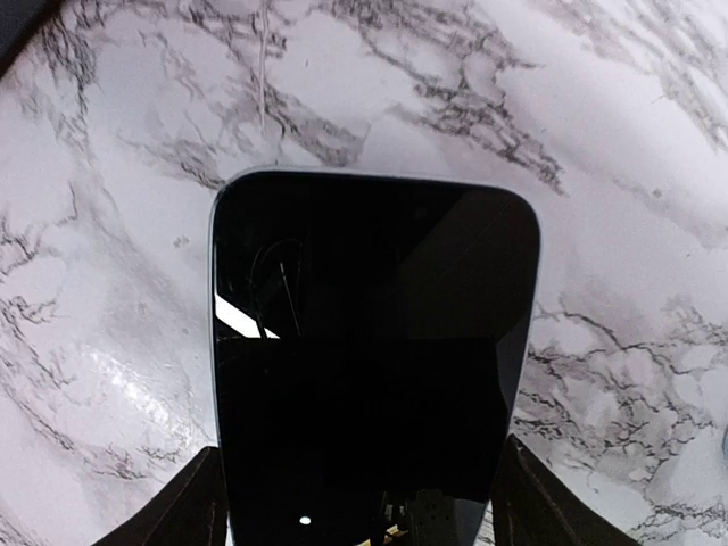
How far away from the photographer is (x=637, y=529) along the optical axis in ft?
0.415

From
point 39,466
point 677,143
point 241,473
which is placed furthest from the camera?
point 677,143

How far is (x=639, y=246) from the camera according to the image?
13.6 centimetres

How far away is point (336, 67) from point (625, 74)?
0.140m

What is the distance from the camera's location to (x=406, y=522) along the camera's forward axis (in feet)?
0.331

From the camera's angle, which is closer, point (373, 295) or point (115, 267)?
point (373, 295)

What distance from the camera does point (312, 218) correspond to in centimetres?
9.8

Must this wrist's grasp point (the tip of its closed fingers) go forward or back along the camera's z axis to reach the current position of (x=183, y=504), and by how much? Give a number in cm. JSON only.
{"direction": "back", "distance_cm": 2.7}

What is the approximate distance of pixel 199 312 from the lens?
0.421ft

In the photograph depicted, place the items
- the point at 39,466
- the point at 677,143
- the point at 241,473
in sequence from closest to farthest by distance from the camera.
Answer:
the point at 241,473 < the point at 39,466 < the point at 677,143

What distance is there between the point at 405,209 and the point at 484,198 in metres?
0.022

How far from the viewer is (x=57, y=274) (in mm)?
127

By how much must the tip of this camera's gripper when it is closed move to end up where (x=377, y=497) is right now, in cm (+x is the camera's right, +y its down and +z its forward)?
(0.5, 1.3, 0.6)

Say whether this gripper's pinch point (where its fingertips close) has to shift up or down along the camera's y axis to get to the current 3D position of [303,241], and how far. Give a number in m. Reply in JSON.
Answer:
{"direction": "up", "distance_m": 0.059}

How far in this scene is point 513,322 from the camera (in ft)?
0.336

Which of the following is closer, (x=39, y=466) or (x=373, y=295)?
(x=373, y=295)

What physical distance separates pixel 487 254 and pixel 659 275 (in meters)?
0.103

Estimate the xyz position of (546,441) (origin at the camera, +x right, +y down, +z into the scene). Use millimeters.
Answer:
(74, 66, 129)

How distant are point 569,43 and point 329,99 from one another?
117 mm

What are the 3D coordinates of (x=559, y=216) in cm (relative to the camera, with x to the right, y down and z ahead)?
(7.8, -2.0, 13.6)

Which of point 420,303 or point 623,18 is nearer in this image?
point 420,303

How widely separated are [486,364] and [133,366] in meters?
0.120

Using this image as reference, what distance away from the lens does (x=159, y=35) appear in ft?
0.447

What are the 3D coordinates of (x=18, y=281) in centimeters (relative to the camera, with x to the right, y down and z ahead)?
(-14.5, 0.5, 12.6)

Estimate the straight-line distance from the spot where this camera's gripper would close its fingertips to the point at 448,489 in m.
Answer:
0.030

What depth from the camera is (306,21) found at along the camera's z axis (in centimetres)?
13.8

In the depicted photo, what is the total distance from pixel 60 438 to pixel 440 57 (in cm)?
22.2
